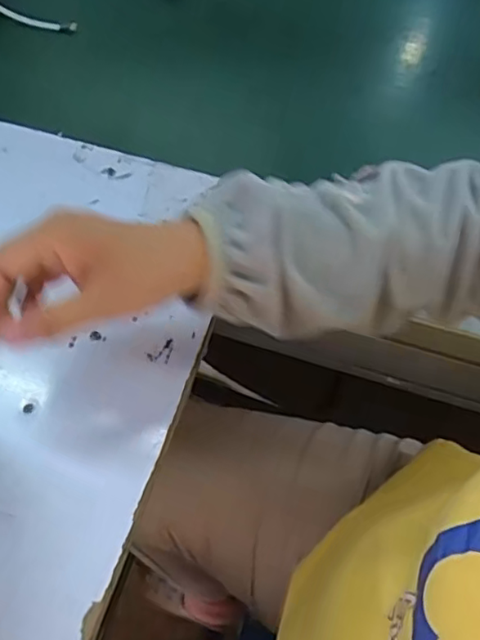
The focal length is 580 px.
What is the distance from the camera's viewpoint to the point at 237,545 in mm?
534

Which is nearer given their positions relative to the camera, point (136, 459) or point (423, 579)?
point (423, 579)

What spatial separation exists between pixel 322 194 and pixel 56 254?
15.4 cm

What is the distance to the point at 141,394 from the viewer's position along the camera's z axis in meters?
0.386

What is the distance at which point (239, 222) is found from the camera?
0.312 metres

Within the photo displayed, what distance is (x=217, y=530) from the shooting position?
53.6 centimetres

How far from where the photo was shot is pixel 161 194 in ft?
1.552

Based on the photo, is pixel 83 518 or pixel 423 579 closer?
pixel 423 579

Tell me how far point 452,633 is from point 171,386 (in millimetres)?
218

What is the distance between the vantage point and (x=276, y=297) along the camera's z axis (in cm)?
32.9

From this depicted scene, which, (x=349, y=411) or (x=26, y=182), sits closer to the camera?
(x=26, y=182)

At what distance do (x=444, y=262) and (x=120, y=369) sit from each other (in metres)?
0.215

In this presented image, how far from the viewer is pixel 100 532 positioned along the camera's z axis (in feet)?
1.125

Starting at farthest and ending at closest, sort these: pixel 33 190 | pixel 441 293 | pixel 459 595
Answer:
pixel 33 190 → pixel 441 293 → pixel 459 595

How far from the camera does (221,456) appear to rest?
1.762 ft

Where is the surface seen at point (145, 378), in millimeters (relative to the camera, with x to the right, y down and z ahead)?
(-64, 40, 391)

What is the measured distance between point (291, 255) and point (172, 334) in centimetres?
12.4

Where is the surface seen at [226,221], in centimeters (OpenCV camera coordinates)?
(-0.8, -5.4, 31.5)

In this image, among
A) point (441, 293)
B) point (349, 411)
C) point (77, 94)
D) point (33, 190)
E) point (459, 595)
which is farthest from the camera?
point (77, 94)

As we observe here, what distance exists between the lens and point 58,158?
481 mm

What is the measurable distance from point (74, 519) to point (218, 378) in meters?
0.353

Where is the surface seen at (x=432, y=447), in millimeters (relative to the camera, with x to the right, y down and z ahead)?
(160, 107, 507)

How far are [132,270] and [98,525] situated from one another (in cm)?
15.7
